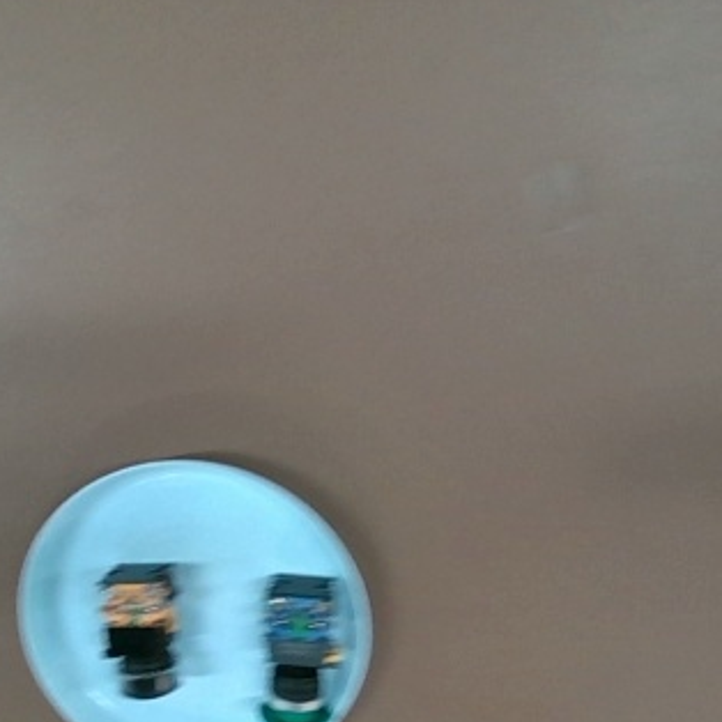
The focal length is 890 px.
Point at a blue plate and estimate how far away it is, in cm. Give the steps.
Location: (233, 530)
Opposite edges: (19, 619), (369, 619)
Size in pixels = 369 - 19 = 350 px
True size ≈ 18.7 cm
Depth = focal length × true size / size in pixels = 890 × 18.7 / 350 = 47.6 cm
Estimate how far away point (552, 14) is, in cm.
37.5
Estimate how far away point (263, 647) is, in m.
0.483
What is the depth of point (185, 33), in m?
0.395
